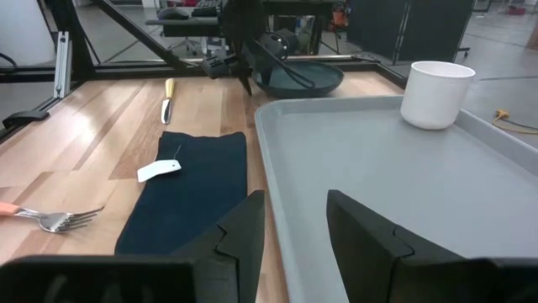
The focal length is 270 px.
1. Is the cup near x=440, y=80 the wrong answer to 'which is more to the left in this image, the cup near x=440, y=80 or the orange-handled fork near x=59, y=222?'
A) no B) yes
B
2. If this image is rotated 90 degrees clockwise, would the cup near x=440, y=80 end up above or below the gripper?
A) below B) above
A
3. If the aim is to nudge the orange-handled fork near x=59, y=222 so it ends up nearer the white tag near x=163, y=167, should the gripper contact the orange-handled fork near x=59, y=222 on its right or left side from the camera's perspective?
A) right B) left
B
4. Taking image rows numbered from the top, is the row of the cup near x=440, y=80 minus the row of the orange-handled fork near x=59, y=222 negative or positive?
A) negative B) positive
A
5. If the white tag near x=163, y=167 had to be moved to sit on the centre marker, should it go right or left?
A) right B) left
A
